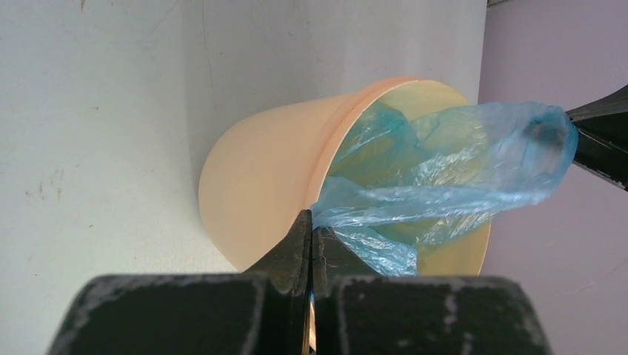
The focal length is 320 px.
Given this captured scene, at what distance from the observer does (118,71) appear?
1.040 ft

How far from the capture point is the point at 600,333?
663 mm

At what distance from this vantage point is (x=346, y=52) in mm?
499

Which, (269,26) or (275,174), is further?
(269,26)

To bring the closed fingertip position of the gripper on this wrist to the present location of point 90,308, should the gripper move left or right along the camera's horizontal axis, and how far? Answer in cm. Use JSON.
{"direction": "left", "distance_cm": 2.1}

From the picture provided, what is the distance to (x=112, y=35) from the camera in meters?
0.31

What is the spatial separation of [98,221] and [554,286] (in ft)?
2.93

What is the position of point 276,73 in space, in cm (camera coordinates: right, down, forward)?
(-5.3, -14.2, 42.8)

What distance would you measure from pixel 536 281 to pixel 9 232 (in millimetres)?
950

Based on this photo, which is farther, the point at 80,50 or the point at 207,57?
the point at 207,57

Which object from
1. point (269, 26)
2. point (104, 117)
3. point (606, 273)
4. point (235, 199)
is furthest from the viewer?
point (606, 273)

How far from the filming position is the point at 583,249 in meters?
0.68

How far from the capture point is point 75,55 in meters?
0.29

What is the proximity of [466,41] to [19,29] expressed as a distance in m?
0.77

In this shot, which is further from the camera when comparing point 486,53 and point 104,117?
point 486,53

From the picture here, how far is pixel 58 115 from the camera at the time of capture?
292mm

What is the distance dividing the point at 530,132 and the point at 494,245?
0.69 metres

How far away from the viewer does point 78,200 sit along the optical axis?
309 millimetres

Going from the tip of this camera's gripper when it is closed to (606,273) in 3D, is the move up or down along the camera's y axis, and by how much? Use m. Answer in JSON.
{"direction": "down", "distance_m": 0.178}

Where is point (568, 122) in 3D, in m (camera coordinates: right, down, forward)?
(0.190, -0.042, 0.236)

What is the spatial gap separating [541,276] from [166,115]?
85.8cm

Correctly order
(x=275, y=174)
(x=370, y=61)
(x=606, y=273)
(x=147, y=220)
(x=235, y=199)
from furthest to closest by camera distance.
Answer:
(x=606, y=273) → (x=370, y=61) → (x=147, y=220) → (x=235, y=199) → (x=275, y=174)

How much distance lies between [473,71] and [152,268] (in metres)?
0.77

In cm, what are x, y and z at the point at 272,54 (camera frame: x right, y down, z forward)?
(-5.7, -16.5, 42.1)

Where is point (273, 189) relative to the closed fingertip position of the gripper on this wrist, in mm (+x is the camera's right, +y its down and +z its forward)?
(-28, -10, 74)

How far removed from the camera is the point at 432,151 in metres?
0.25

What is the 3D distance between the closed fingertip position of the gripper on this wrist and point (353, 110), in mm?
84
